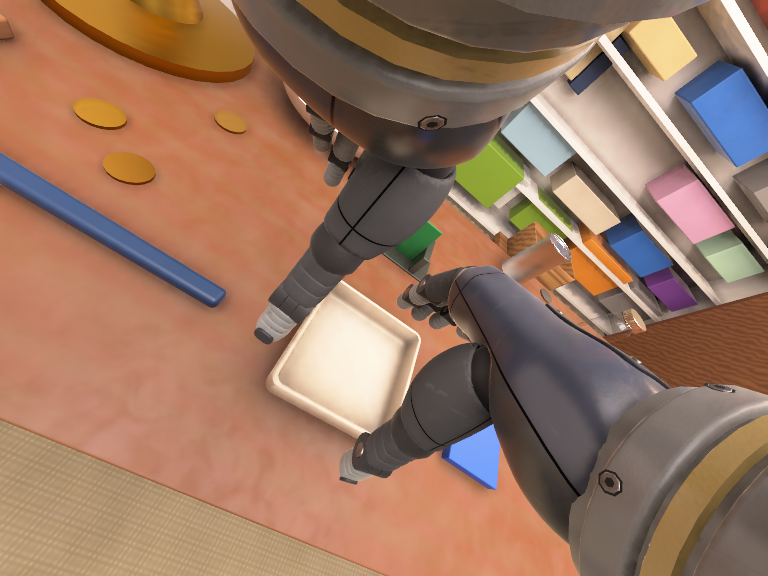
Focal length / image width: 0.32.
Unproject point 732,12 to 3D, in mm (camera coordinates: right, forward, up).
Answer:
(1612, 1263, 1274)

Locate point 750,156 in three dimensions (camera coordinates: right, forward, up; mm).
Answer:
(2185, 1628, 784)

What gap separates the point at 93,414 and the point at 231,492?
0.414ft

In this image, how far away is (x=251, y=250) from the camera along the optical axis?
34.7 centimetres

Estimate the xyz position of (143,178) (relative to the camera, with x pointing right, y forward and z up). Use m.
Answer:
(-0.273, 0.311, 0.124)

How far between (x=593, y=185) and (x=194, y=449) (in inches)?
110.59

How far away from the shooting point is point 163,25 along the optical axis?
15.65 inches

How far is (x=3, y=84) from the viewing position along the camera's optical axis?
0.28 meters

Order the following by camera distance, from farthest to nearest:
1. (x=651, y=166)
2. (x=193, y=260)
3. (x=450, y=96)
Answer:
(x=651, y=166) > (x=193, y=260) > (x=450, y=96)

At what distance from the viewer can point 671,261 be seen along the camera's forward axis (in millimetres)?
2200

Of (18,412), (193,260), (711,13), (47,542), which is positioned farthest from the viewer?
(711,13)

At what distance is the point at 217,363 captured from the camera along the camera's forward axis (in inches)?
10.79

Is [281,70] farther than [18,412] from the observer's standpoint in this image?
No

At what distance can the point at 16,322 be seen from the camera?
0.21m

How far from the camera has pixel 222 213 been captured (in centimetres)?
34.8

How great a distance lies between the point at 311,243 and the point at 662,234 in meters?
3.06

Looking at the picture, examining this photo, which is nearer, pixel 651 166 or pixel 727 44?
pixel 727 44

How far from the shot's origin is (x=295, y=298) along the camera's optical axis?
0.11 m

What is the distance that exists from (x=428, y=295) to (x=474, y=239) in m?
0.55

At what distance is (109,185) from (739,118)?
2740 mm

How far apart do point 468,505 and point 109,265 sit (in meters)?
0.49

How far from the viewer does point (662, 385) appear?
70 mm

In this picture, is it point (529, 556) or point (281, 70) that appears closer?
point (281, 70)
